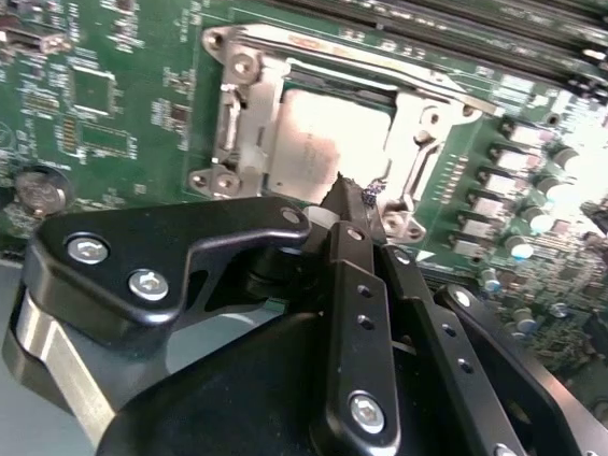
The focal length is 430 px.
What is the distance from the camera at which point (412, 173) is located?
0.541ft

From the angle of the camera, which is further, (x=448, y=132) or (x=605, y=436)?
(x=448, y=132)

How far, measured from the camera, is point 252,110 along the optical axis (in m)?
0.156

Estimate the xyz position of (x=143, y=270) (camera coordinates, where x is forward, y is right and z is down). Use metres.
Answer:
(0.075, -0.028, 0.007)

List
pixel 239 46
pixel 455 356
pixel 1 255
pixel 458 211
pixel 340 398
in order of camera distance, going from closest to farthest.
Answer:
pixel 340 398 < pixel 455 356 < pixel 239 46 < pixel 458 211 < pixel 1 255

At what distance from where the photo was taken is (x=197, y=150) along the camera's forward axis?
6.85 inches

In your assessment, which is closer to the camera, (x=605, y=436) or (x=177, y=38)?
(x=605, y=436)

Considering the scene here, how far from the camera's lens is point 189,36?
0.152 metres

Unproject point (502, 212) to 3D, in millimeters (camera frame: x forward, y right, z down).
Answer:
(175, 83, -7)

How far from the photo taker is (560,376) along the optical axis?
0.732 feet

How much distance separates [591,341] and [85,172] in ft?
0.803

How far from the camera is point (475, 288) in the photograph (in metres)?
0.192

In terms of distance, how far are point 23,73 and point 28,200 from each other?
54 millimetres

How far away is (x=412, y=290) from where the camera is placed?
4.21 inches

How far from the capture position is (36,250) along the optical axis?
0.071 metres

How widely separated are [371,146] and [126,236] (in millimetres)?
103

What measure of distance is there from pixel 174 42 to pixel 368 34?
69mm
